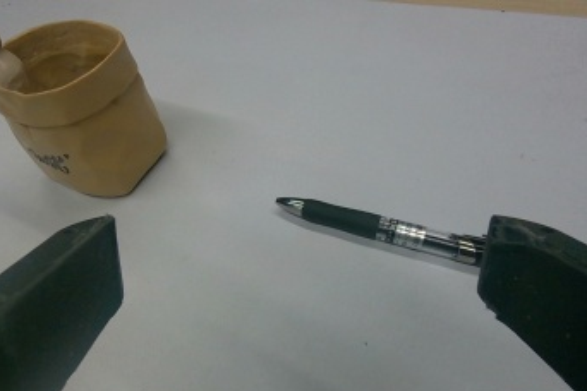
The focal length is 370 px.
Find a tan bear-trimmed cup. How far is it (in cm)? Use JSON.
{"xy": [81, 115], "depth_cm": 17.8}
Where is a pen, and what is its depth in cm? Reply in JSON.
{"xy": [460, 247], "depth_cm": 16.4}
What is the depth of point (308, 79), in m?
0.28
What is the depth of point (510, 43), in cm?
27.1
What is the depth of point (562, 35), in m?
0.27
